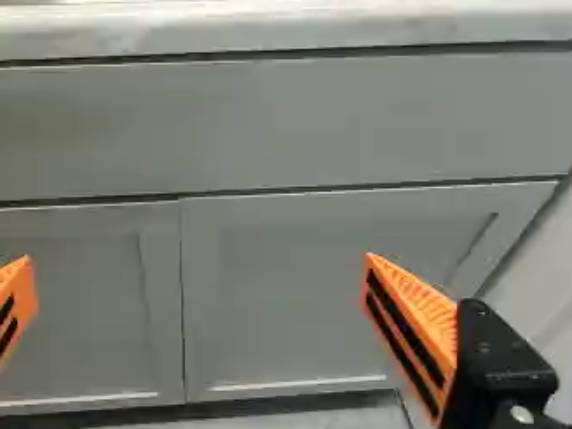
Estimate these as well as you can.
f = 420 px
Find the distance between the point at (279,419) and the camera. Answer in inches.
Approx. 37.4 inches.
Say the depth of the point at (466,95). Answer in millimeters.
Approx. 438 millimeters.
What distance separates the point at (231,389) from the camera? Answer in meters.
Approx. 0.829 meters.
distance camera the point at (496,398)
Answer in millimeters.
Approx. 128 millimeters.
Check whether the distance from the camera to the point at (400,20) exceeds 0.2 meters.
Yes.
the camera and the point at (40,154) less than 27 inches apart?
Yes.
